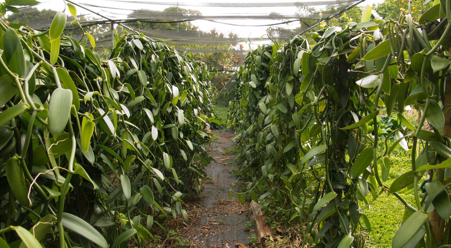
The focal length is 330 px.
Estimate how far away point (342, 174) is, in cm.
183.9
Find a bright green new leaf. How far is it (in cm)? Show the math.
Pixel: (87, 132)
Endpoints: (85, 152), (89, 113)
Size in the image = √((89 - 85)² + (152 - 113)²) = 39 px
True size ≈ 13.4 cm
Distance from the camera = focal length · true size / size in the image = 330 · 13.4 / 39 = 113.4 cm
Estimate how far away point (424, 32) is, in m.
1.157
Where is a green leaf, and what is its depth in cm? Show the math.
Pixel: (59, 110)
Endpoints: (54, 135), (63, 88)
Size in the image = √((63 - 54)² + (135 - 88)²) = 48 px
True size ≈ 13.8 cm
Distance from the camera = focal length · true size / size in the image = 330 · 13.8 / 48 = 94.9 cm
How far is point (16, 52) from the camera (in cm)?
99.2
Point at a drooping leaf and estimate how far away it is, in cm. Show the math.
Pixel: (361, 162)
Endpoints: (351, 178), (371, 147)
Size in the image = √((371 - 351)² + (178 - 147)²) = 37 px
True size ≈ 15.2 cm
Distance from the camera = focal length · true size / size in the image = 330 · 15.2 / 37 = 135.6 cm
